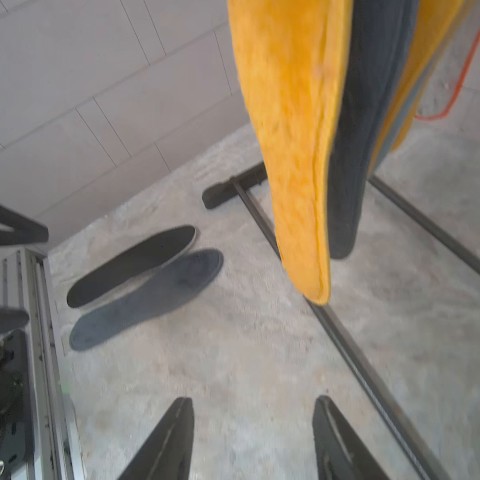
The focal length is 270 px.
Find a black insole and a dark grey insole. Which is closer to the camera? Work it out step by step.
Black insole: at (159, 249), depth ≈ 48.1 cm
Dark grey insole: at (178, 282), depth ≈ 42.7 cm
Compare the depths: 42.7 < 48.1
Closer: dark grey insole
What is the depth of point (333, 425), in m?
0.076
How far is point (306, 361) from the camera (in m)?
0.323
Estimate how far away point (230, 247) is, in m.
0.453
